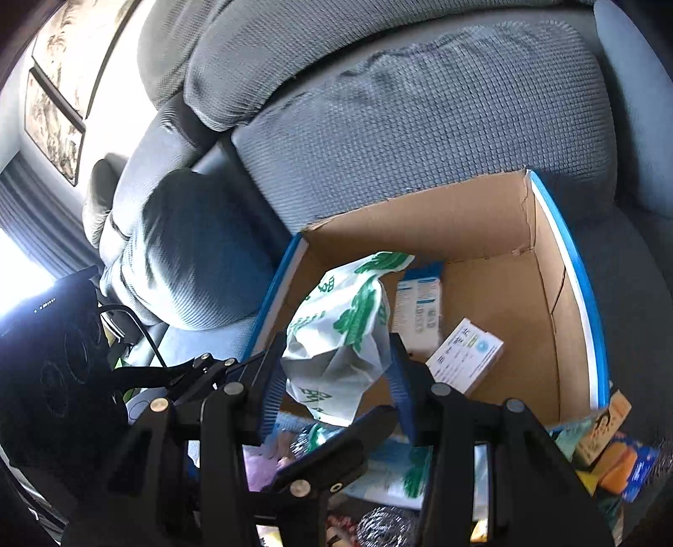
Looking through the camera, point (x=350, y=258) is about 14.7 inches away.
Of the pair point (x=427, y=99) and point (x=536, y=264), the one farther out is point (x=536, y=264).
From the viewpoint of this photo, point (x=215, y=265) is 17.6 inches away.
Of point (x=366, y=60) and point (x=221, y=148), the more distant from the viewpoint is point (x=221, y=148).
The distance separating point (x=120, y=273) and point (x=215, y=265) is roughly 28.2 inches.
